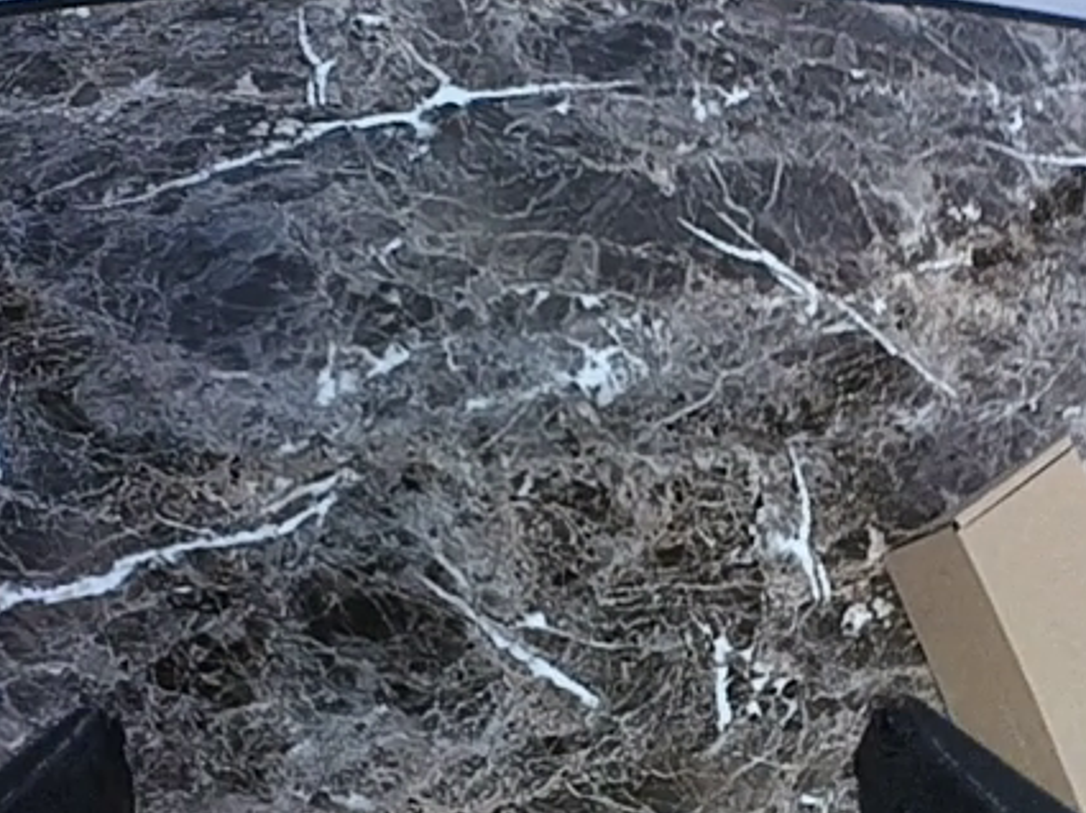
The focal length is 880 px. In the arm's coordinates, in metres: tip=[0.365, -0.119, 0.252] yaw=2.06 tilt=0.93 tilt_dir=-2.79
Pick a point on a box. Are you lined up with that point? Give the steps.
Box: pixel (1023, 594)
Going straight down, the gripper lands at: (395, 749)
Error right in the image ≈ 0.252 m
Error up in the image ≈ 0.041 m
Image right, in the arm's axes = (cos(yaw), sin(yaw)) = (cos(2.06), sin(2.06)) = (-0.470, 0.883)
Image up, in the arm's axes = (-sin(yaw), cos(yaw)) = (-0.883, -0.470)
Move = error right × image right + error up × image up = 0.252 × (-0.470, 0.883) + 0.041 × (-0.883, -0.470) = (-0.155, 0.203) m
Target = tip + move = (0.365, -0.119) + (-0.155, 0.203) = (0.210, 0.084) m
Length of the move = √((-0.155)² + 0.203²) = 0.255 m
Lined up (within 0.02 m)? 0.255 ≥ 0.02, so no
